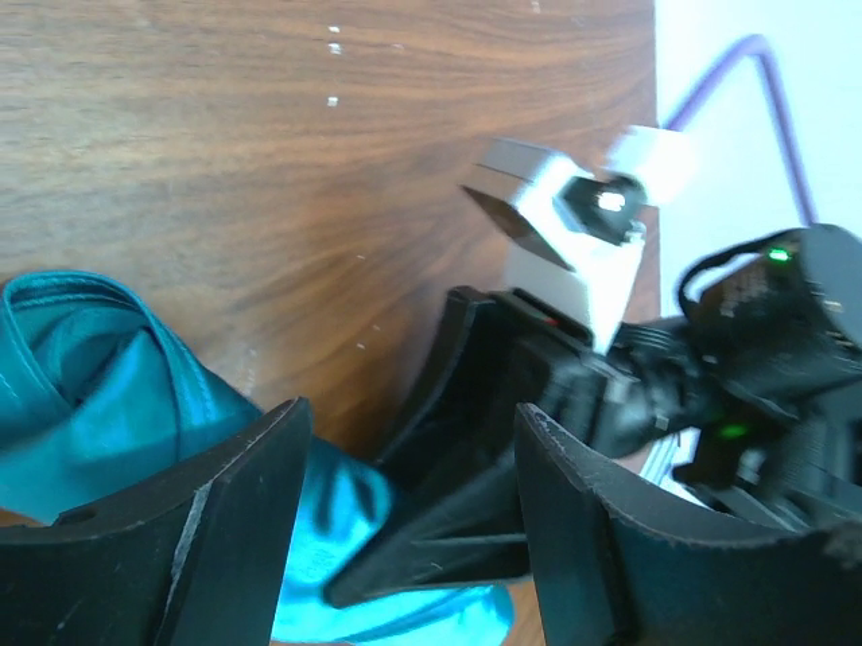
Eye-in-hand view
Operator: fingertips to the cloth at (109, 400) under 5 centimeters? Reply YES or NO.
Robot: NO.
